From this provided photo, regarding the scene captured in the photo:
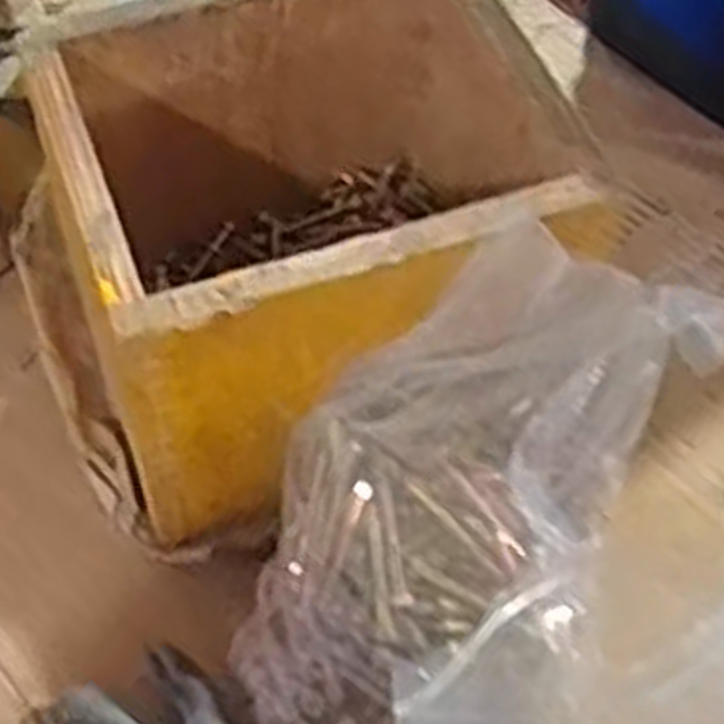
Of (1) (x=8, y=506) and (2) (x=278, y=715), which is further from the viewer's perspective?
(1) (x=8, y=506)

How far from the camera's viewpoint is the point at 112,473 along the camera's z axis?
619 mm

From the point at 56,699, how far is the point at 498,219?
11.19 inches

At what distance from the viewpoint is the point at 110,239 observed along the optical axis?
50.2cm

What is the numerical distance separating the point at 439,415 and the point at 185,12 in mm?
213

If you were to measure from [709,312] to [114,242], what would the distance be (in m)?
0.25

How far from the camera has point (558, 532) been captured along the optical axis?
1.721 ft

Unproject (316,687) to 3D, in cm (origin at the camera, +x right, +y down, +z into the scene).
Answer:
(-1.9, 12.8, 52.6)

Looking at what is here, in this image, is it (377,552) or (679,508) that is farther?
(679,508)

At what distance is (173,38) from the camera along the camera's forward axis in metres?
0.59

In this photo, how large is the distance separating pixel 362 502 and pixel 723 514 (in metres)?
0.21

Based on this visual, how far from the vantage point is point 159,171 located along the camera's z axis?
0.77 metres

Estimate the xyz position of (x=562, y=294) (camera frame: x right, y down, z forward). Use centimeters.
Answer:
(7.9, -2.7, 52.7)

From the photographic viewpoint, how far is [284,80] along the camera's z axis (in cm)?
63.4

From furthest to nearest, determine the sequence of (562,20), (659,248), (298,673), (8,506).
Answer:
1. (562,20)
2. (659,248)
3. (8,506)
4. (298,673)

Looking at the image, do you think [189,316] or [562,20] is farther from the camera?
[562,20]

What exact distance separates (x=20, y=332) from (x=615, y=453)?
31.2 centimetres

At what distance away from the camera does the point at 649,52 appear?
30.97 inches

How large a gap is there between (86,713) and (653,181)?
1.430 feet

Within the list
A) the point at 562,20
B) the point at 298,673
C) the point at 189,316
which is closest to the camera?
the point at 189,316

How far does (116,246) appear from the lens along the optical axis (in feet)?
1.64

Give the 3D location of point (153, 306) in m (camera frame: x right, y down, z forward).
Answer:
(-0.077, -0.021, 0.481)

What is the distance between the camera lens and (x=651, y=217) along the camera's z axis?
74.8 centimetres
